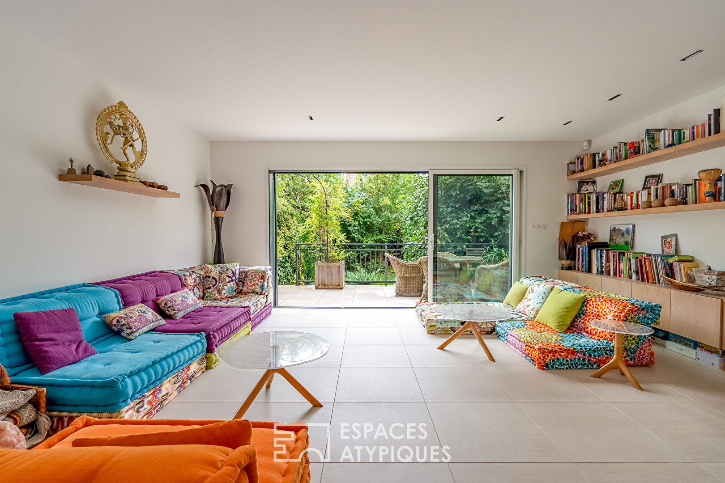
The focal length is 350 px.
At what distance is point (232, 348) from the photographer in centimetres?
235

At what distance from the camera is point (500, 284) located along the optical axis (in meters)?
5.36

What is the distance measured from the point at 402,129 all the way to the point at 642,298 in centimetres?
336

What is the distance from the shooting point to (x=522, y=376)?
290 centimetres

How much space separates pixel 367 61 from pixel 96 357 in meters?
2.87

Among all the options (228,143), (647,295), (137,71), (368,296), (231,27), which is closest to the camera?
(231,27)

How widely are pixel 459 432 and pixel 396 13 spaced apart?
2579mm

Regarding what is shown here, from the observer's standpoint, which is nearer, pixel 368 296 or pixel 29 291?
pixel 29 291

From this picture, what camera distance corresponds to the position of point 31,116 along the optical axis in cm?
243

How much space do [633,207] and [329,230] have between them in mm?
5415

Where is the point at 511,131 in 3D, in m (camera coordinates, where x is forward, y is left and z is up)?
(4.69, -2.01, 1.49)

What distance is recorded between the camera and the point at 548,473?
1.73 meters

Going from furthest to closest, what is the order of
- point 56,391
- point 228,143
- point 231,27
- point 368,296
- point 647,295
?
point 368,296 → point 228,143 → point 647,295 → point 231,27 → point 56,391

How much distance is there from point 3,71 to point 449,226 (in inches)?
189

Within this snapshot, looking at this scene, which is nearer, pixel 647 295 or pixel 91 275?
pixel 91 275

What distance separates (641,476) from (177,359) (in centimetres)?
285

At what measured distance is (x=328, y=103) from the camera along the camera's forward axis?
363 cm

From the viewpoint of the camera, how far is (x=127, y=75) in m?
3.01

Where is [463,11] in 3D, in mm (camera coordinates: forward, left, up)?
(2119, -617, 1407)

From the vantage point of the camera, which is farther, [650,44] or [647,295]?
[647,295]

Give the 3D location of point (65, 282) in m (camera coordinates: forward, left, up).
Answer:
(2.71, 2.32, -0.32)

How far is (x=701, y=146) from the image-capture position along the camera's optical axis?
3.25 metres

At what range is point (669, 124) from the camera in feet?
12.4
